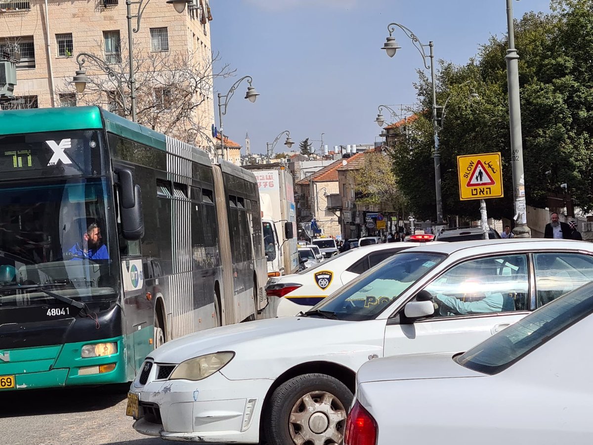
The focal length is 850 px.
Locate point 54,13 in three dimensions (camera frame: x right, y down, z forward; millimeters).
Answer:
(-15346, -13250, 54031)

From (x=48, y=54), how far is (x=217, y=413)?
5160cm

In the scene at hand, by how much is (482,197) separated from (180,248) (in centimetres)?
912

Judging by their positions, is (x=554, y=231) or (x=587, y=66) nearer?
(x=554, y=231)

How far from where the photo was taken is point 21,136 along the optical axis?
29.9 ft

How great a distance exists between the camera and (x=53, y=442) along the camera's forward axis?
7.53 m

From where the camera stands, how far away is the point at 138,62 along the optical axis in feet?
127

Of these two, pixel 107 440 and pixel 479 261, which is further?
pixel 107 440

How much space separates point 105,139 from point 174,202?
2715mm

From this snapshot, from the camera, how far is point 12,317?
343 inches

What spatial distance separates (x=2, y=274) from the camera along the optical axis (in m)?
8.84

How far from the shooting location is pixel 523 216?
59.2ft

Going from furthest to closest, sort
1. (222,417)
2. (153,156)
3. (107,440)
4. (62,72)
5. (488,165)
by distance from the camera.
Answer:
(62,72)
(488,165)
(153,156)
(107,440)
(222,417)

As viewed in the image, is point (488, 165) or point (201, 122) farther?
point (201, 122)

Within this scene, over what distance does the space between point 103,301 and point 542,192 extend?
36.0 meters

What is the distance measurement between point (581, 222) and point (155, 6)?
31.1m

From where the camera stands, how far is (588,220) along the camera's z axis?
35594 millimetres

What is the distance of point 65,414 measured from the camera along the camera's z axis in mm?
9219

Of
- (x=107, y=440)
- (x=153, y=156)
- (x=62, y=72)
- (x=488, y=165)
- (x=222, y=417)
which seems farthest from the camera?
(x=62, y=72)

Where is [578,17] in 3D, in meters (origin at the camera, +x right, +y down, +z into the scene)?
(12.18, -8.87, 36.88)

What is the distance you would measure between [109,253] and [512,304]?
4444 millimetres

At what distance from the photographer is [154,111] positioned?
34094mm

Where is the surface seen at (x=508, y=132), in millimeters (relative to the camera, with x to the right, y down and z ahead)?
(10990, -4670, 44188)
